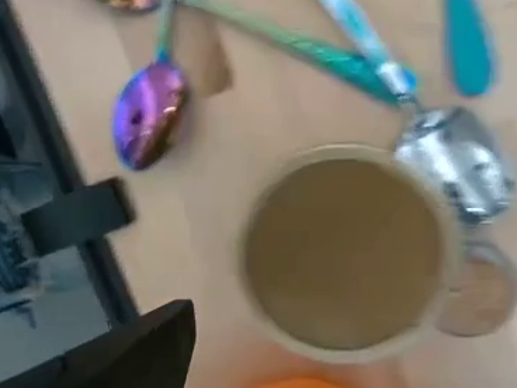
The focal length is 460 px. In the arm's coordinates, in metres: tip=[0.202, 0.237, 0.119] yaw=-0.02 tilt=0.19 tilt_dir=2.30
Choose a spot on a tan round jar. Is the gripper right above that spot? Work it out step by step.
Tan round jar: at (347, 250)
Spot straight below the gripper: (359, 303)
Offset right in the image ≈ -0.003 m
Offset up in the image ≈ 0.014 m
Image right, in the arm's axes = (cos(yaw), sin(yaw)) = (cos(-0.02), sin(-0.02)) = (1.000, -0.020)
Image up, in the arm's axes = (-sin(yaw), cos(yaw)) = (0.020, 1.000)
Move = offset right · image right + offset up · image up = -0.003 · (1.000, -0.020) + 0.014 · (0.020, 1.000) = (-0.003, 0.014) m
New position = tip + move = (0.202, 0.237) + (-0.003, 0.014) = (0.199, 0.251) m
Distance to move = √((-0.003)² + 0.014²) = 0.014 m
Lined up (within 0.02 m)? 0.014 < 0.02, so yes
